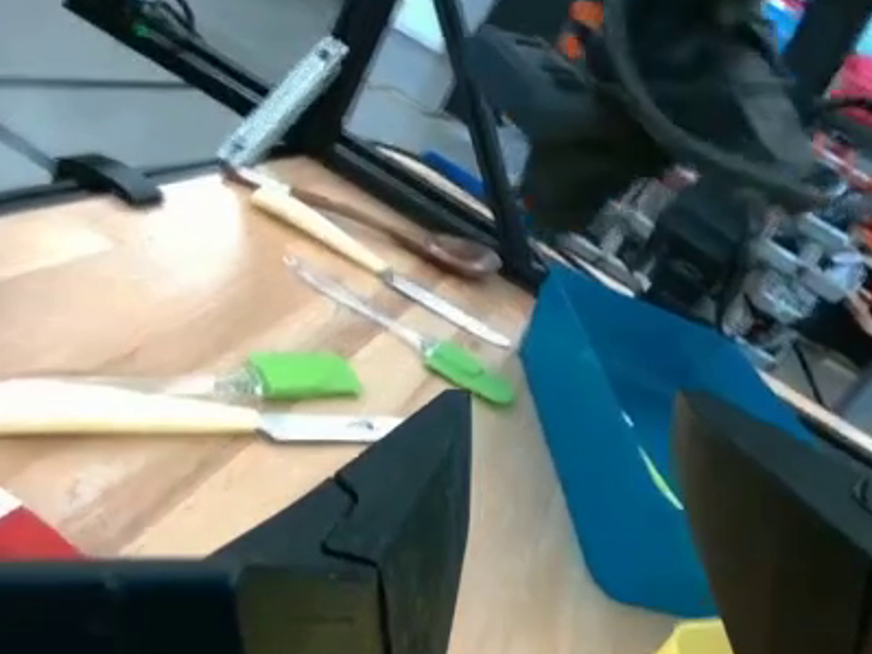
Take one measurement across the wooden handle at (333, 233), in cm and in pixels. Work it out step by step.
Actual span: about 11.4 cm
Endpoints: (258, 189), (388, 265)
Apparent span = sqrt((388 - 258)^2 + (265 - 189)^2) = 151 px
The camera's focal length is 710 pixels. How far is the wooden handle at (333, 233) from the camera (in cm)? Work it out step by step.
Distance from the camera = focal length * actual span / apparent span = 710 * 11.4 / 151 = 53.6 cm
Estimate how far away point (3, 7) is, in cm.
284.5
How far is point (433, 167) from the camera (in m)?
0.77
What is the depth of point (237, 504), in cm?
29.1
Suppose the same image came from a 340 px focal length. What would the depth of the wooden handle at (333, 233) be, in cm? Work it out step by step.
Distance from the camera = focal length * actual span / apparent span = 340 * 11.4 / 151 = 25.7 cm
